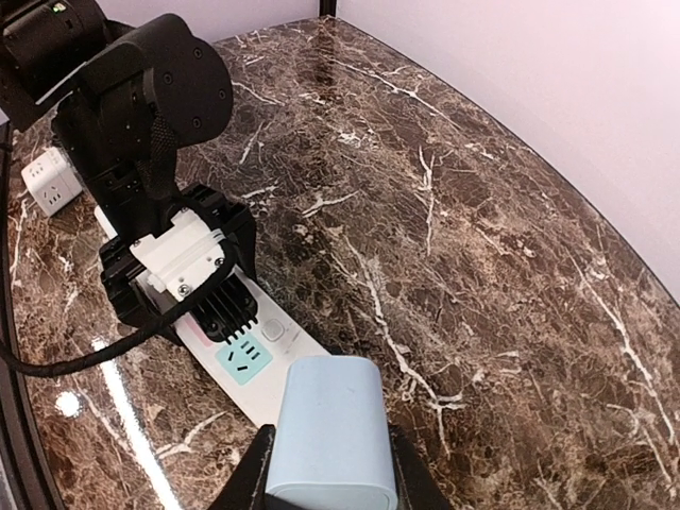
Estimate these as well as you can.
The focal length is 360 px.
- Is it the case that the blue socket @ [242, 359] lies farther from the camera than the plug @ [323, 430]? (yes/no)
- Yes
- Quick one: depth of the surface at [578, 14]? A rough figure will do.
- Roughly 33 centimetres
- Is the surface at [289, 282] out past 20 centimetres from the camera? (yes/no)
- Yes
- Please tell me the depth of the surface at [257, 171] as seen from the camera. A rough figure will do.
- Roughly 41 centimetres
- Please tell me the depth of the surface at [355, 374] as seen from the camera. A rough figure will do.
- Roughly 9 centimetres
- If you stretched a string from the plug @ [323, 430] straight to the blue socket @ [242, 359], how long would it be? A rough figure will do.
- Roughly 21 centimetres
